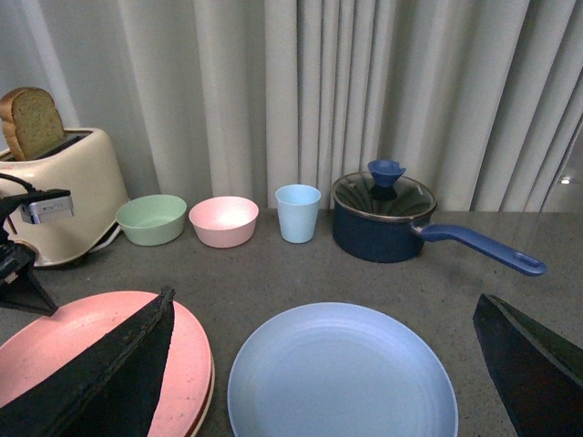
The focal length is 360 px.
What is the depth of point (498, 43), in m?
0.555
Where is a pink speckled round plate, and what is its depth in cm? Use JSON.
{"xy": [56, 339], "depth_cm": 40.5}
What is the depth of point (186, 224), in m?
0.664
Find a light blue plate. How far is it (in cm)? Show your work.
Pixel: (326, 369)
Edge pixels: (231, 369), (444, 369)
Size in pixels = 444 - 231 = 213 px
Physical size ~ 22.0 cm
Depth = focal length * physical size / size in pixels = 360 * 22.0 / 213 = 37.2 cm
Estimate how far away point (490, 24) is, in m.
0.555
